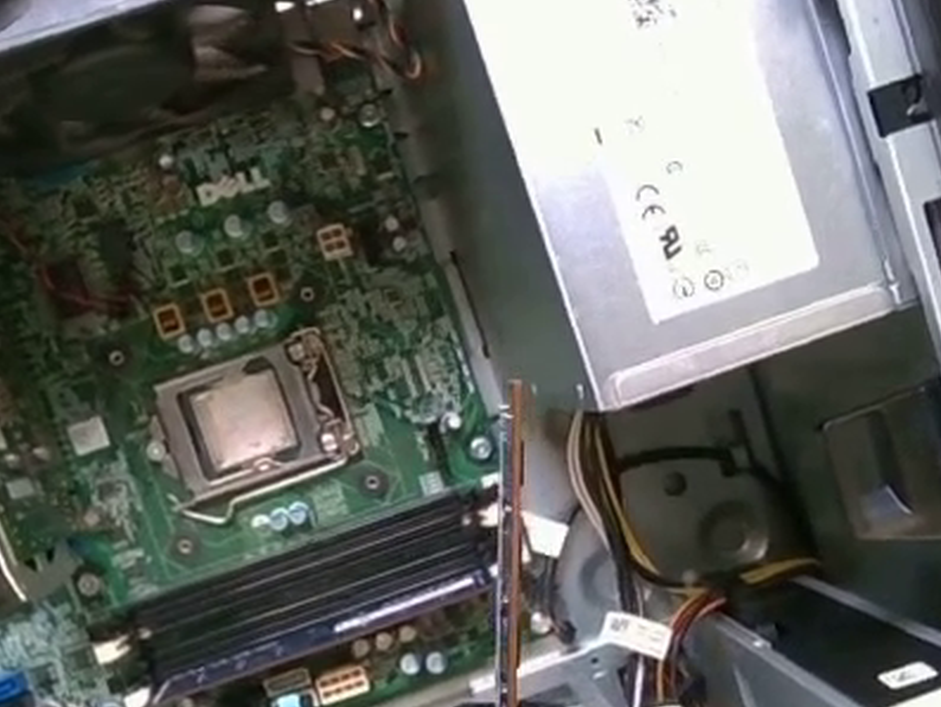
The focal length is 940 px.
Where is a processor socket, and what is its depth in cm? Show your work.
Pixel: (254, 423)
Opposite edges: (175, 459), (341, 396)
Size in pixels = sqrt((341 - 175)**2 + (459 - 396)**2) = 178 px
True size ~ 6.6 cm
Distance = focal length * true size / size in pixels = 940 * 6.6 / 178 = 34.9 cm
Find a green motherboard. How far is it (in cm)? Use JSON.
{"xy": [186, 340], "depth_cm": 34.3}
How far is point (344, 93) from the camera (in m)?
0.348
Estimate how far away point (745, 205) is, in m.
0.218
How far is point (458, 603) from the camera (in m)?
0.363
